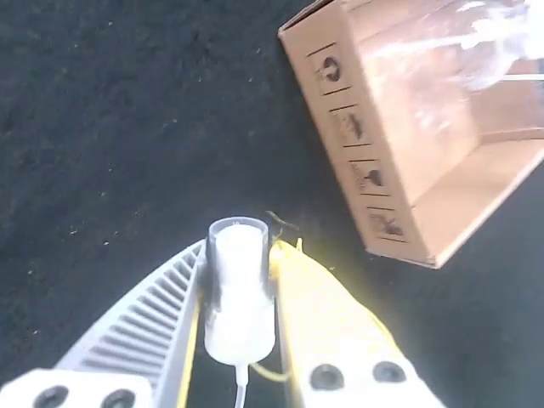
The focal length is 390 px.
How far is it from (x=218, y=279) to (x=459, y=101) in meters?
0.264

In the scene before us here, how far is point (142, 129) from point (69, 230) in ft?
0.189

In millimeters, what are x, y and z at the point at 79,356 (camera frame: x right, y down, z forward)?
(-38, 33, 81)

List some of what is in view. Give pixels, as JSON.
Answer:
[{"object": "box", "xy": [399, 145]}]

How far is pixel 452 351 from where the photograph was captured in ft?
0.995

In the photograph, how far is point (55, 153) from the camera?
0.562 ft

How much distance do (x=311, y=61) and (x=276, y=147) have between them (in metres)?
0.051

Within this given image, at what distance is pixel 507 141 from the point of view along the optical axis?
11.75 inches

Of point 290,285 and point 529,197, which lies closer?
point 290,285

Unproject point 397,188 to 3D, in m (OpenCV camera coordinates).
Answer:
(0.072, -0.006, 0.208)

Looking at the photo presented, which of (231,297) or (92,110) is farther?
(92,110)

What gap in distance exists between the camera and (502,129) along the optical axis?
29.5 centimetres

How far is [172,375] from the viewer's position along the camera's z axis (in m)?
0.082

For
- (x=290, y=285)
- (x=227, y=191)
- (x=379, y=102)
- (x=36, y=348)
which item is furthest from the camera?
(x=379, y=102)

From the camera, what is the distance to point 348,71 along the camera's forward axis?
19.0 cm

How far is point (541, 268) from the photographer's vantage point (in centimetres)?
36.8

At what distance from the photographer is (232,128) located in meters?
0.212

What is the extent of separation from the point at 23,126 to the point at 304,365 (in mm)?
154
